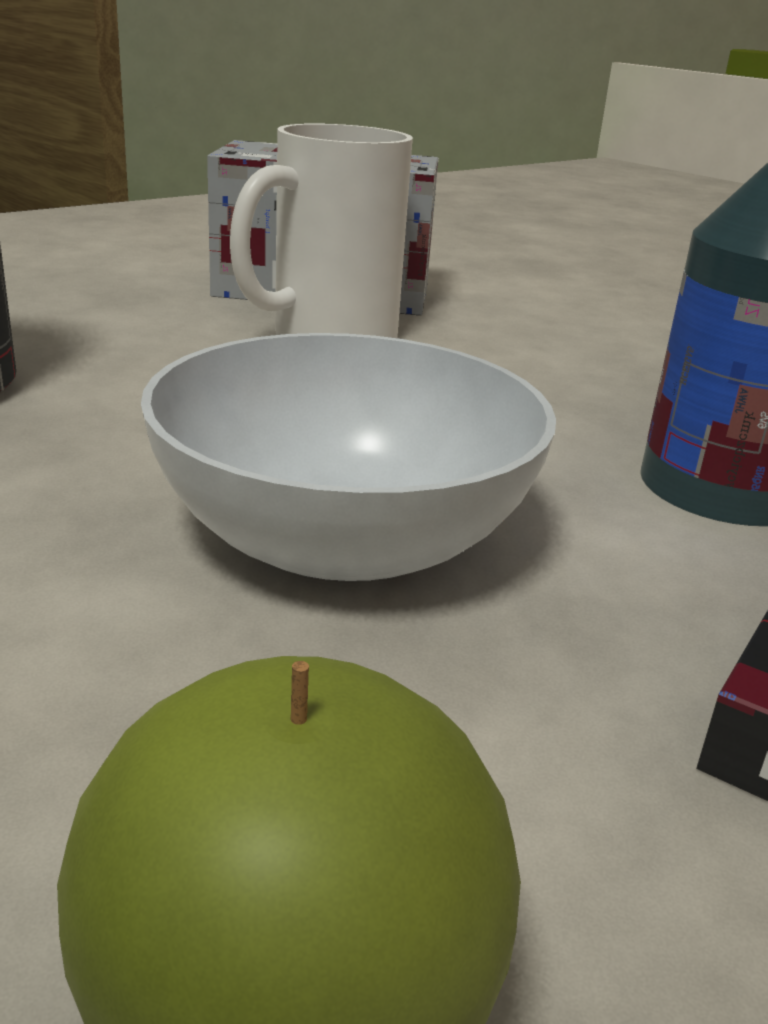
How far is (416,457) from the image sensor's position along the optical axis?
0.365 m

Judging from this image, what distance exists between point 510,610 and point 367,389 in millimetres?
117

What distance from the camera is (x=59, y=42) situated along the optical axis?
136.9 centimetres

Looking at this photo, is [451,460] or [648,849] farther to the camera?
[451,460]

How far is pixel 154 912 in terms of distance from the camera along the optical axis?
0.128 meters

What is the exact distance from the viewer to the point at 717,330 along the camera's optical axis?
33.8cm

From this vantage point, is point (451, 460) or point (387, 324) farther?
point (387, 324)

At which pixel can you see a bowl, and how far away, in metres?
(346, 440), 0.371 metres

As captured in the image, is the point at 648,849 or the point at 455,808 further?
the point at 648,849

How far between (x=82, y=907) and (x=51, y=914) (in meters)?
0.066

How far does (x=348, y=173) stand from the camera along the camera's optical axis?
1.511 ft

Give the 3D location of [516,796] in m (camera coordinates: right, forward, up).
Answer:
(0.032, 0.230, -0.069)

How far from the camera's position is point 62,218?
29.00 inches

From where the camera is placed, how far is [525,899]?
0.668 ft

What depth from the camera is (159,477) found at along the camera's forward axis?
1.196 ft

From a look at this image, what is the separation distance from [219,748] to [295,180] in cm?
38.3

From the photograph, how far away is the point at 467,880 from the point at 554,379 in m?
0.382

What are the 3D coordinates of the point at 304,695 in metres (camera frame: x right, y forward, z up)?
(-0.012, 0.141, -0.027)
